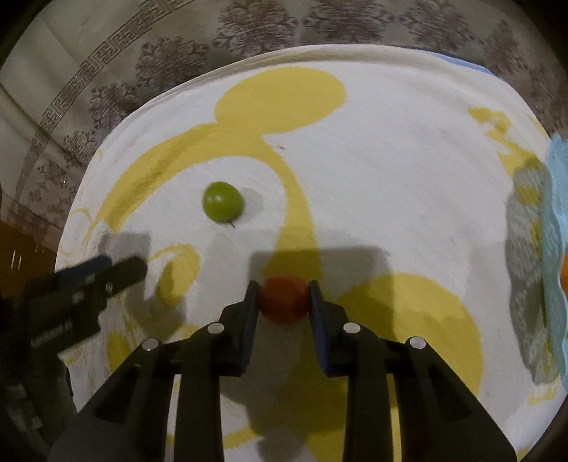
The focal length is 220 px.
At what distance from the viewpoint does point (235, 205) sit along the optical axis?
0.464 feet

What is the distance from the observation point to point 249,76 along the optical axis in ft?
0.729

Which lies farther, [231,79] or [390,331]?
[231,79]

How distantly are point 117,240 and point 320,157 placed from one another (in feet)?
0.672

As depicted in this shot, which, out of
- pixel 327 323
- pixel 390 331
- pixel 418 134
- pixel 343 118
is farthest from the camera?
pixel 343 118

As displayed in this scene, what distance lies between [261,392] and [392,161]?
0.172 meters

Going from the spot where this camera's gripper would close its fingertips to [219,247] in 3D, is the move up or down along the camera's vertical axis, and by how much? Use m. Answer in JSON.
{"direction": "up", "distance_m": 0.027}

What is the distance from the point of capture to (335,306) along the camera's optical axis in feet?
0.302

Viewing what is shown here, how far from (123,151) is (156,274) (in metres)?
0.204

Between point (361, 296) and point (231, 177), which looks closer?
point (361, 296)

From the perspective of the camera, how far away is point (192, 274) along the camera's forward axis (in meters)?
0.144

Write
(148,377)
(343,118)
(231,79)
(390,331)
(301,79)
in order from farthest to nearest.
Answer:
(231,79) → (301,79) → (343,118) → (390,331) → (148,377)

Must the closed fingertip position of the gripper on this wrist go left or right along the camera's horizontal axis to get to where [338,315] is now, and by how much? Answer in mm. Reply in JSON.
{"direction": "right", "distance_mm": 23}

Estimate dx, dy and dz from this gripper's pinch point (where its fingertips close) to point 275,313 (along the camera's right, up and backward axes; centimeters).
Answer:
(-0.4, -0.4, 2.5)

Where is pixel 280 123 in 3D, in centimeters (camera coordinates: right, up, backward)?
(-0.1, 9.3, -17.0)

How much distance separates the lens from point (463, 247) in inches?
3.92

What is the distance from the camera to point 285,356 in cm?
11.2

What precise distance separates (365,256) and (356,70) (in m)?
0.202

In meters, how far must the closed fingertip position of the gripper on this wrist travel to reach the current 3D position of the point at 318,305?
0.039

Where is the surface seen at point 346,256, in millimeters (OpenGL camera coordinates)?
(37, -13, -121)

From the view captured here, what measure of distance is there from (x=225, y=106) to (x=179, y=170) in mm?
88

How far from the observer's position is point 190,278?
5.65 inches

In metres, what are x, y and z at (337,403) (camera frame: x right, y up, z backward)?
(0.032, -0.097, -0.094)

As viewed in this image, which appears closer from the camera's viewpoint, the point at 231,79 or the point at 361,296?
the point at 361,296

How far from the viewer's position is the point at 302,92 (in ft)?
0.599

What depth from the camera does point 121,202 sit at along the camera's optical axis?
0.190m
